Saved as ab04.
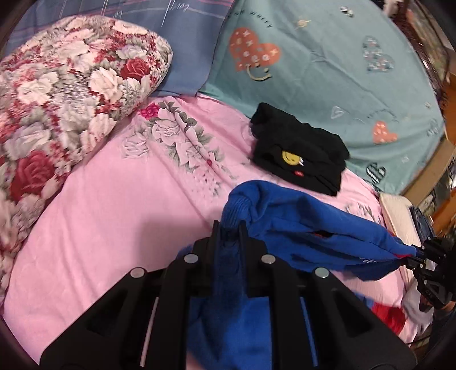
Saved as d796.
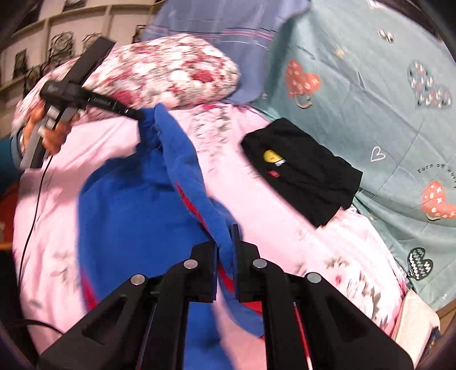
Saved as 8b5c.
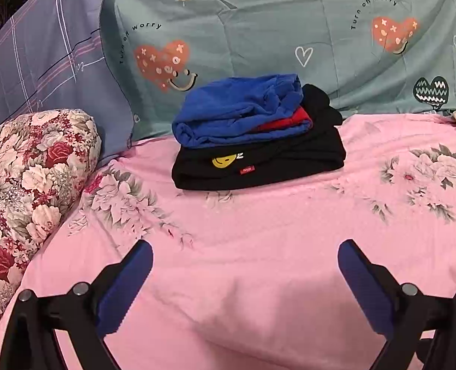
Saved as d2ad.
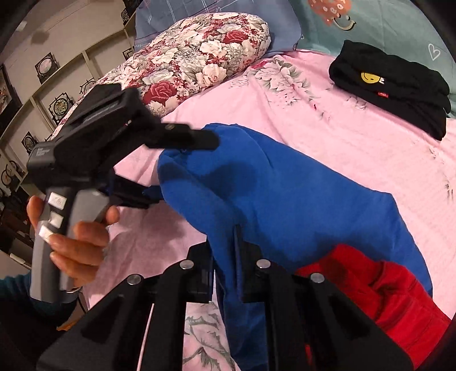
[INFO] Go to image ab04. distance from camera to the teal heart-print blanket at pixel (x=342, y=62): 359 mm.
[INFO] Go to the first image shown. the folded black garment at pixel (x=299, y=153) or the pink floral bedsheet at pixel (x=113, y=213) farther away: The folded black garment.
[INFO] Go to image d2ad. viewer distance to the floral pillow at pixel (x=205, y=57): 364 mm.
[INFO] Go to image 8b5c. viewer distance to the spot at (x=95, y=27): 366 mm.
